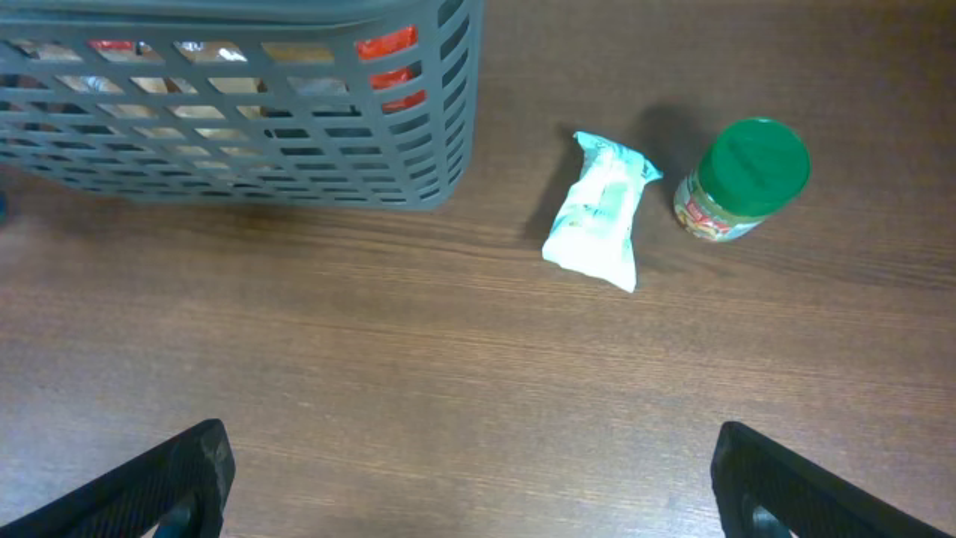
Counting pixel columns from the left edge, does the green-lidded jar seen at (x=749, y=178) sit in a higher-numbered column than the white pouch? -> Yes
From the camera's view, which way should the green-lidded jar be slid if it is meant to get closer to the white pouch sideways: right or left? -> Left
